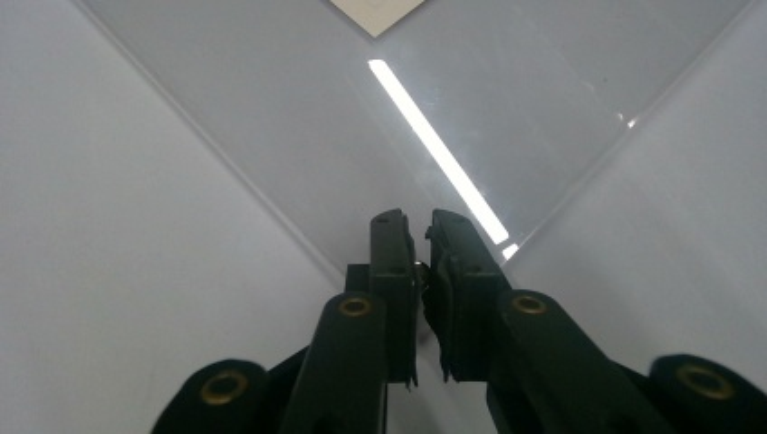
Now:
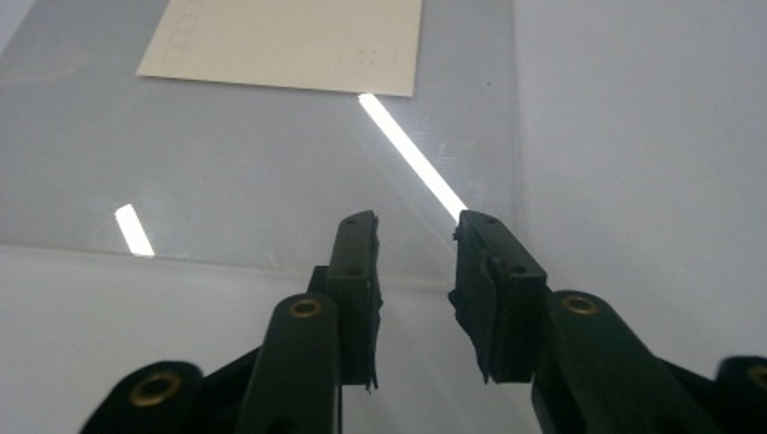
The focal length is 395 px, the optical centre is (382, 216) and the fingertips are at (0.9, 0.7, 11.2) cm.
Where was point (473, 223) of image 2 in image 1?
[442, 222]
